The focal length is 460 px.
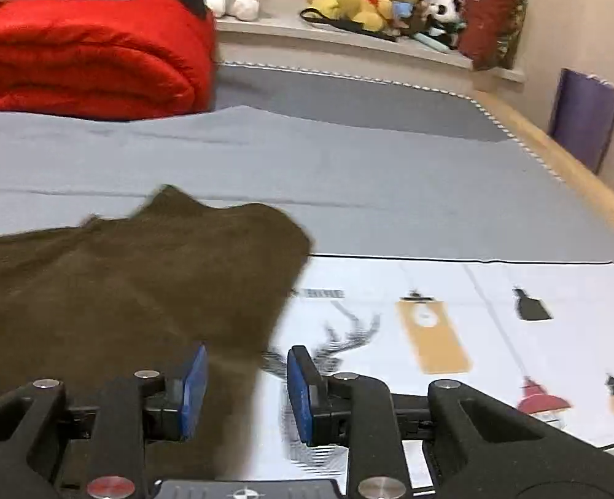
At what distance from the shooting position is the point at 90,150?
72.4 centimetres

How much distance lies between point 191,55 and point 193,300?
62.0cm

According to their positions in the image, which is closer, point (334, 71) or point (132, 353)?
point (132, 353)

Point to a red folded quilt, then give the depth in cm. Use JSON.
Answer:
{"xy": [86, 56], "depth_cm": 75.1}

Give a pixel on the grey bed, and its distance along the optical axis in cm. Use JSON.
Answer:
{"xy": [314, 155], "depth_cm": 82.6}

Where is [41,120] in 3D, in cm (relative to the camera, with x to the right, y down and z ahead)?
(-52.5, -26.2, 78.5)

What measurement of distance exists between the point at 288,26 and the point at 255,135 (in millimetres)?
664

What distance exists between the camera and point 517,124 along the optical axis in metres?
1.155

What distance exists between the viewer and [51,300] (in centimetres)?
40.3

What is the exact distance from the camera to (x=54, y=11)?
73.1 cm

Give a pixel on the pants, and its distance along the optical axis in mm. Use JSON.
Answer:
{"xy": [37, 302], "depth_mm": 397}

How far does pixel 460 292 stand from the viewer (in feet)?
1.828

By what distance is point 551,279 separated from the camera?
61.2cm

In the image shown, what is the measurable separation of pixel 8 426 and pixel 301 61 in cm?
142.7

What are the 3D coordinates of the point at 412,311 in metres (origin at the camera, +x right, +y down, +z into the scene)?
(0.123, 0.070, 0.517)

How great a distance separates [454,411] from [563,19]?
1650 mm

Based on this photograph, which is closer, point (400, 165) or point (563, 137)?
point (400, 165)

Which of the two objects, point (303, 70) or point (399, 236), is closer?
point (399, 236)

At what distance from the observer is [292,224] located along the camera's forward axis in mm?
581

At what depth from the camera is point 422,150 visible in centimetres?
93.5
